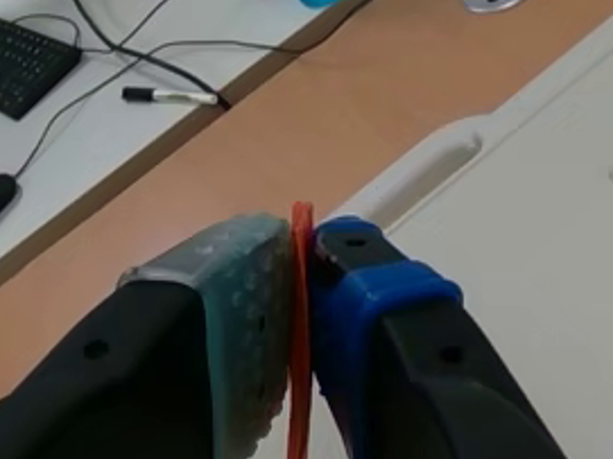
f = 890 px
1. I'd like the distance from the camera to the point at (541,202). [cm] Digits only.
35.1
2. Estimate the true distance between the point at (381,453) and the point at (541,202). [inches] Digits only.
10.5
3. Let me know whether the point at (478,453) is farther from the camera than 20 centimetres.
Nope.
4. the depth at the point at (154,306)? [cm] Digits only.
9.9
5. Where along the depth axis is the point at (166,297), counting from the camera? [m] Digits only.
0.100
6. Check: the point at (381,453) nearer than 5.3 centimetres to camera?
Nope.
